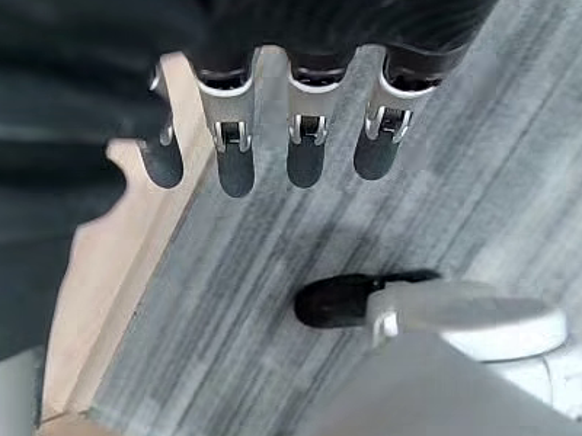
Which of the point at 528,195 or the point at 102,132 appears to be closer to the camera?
the point at 102,132

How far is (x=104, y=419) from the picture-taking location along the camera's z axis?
62.1cm

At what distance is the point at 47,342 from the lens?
0.062 metres

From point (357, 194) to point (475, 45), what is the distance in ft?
0.662

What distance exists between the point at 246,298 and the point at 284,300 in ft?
0.168

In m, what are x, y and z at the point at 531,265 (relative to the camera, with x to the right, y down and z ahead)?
(0.267, 0.057, 0.564)

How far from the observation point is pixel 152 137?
6.6 centimetres

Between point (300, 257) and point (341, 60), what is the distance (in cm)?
47.3

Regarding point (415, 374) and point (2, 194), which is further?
point (415, 374)

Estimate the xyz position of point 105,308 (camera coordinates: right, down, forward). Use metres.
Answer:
(-0.245, 0.119, 0.569)

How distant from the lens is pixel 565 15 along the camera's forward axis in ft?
1.887

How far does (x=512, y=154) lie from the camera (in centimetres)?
57.3

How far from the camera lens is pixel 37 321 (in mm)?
55

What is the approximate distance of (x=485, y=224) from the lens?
572 millimetres

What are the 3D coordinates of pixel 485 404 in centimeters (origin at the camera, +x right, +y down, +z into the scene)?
(9.1, 8.9, 22.3)

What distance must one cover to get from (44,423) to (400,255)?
0.506 meters

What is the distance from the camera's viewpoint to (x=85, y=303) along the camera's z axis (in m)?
0.572

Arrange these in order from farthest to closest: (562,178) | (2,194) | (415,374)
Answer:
(562,178) > (415,374) > (2,194)

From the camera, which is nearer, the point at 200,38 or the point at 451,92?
the point at 200,38

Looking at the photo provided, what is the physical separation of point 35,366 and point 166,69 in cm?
55.3

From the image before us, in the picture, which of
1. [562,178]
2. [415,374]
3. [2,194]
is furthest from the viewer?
[562,178]

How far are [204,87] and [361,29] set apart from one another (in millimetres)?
72

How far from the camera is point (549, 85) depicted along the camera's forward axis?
573mm
